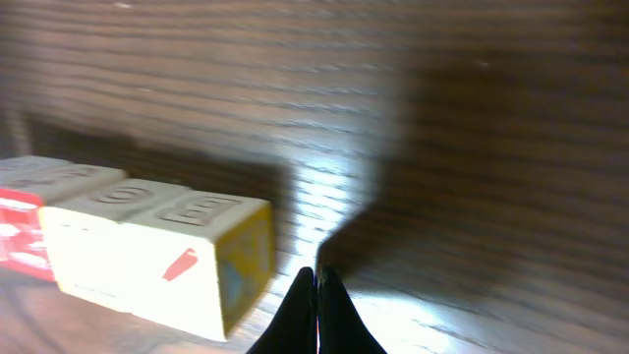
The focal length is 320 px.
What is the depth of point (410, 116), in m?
0.078
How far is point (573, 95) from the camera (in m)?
0.066
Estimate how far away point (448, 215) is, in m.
0.081
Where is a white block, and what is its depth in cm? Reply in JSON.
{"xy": [84, 239], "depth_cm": 9.2}
